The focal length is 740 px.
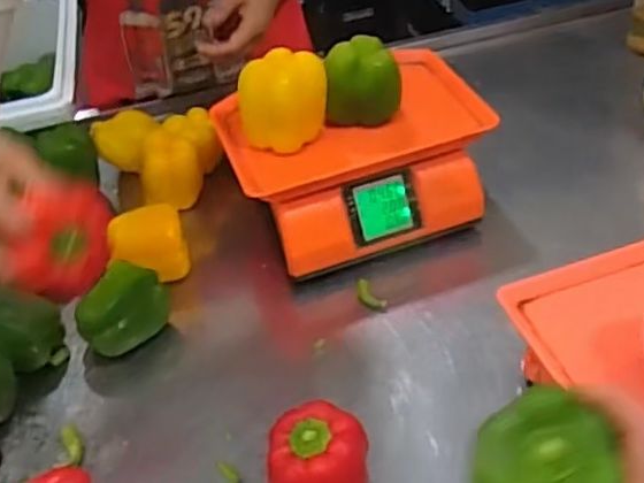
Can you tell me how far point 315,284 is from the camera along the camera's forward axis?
804mm

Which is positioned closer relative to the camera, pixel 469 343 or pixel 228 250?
pixel 469 343

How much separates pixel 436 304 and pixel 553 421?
1.309 feet

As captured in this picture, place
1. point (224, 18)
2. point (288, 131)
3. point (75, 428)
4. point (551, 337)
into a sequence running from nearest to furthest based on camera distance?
1. point (551, 337)
2. point (75, 428)
3. point (288, 131)
4. point (224, 18)

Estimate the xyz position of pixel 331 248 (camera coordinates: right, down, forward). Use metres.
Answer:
(0.010, 0.008, 0.781)

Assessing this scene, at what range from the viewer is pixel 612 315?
1.919ft

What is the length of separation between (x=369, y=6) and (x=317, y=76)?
1.205 metres

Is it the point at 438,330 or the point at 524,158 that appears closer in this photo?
the point at 438,330

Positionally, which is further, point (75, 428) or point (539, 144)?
point (539, 144)

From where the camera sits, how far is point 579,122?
1026 mm

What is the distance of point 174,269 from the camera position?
0.805 meters

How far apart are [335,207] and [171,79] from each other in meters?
0.385

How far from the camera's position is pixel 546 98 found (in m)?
1.066

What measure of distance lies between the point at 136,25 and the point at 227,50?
0.129m

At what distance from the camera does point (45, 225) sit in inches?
23.56

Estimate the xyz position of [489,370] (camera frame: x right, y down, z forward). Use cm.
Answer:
(16.0, 12.4, 70.1)

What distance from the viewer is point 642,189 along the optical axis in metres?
0.939

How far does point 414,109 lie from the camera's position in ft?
2.700

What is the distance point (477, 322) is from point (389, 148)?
0.680ft

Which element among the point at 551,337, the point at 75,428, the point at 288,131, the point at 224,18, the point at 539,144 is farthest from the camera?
the point at 539,144

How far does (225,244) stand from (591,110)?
549 mm

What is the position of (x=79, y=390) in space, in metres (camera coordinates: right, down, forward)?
(-0.238, 0.147, 0.736)

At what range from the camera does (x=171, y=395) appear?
2.359 feet
